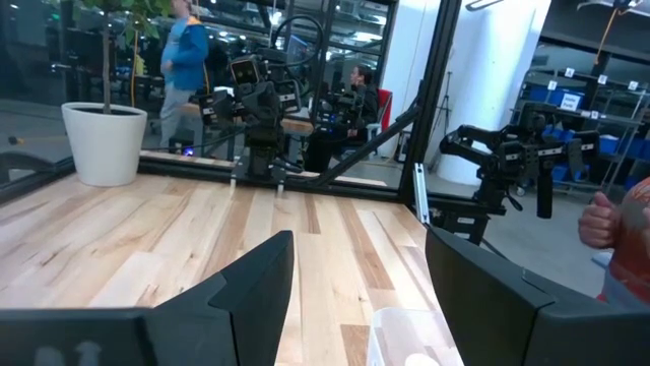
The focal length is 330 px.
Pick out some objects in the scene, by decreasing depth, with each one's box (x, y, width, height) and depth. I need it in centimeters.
- blue storage bin: [529, 86, 55, 22], 399.9 cm
- metal shelving rack: [515, 68, 135, 127], 398.3 cm
- blue storage bin: [551, 165, 17, 17], 78.0 cm
- white plant pot: [62, 103, 85, 84], 58.7 cm
- green potted plant: [62, 0, 109, 186], 58.0 cm
- clear plastic container: [367, 308, 96, 58], 28.3 cm

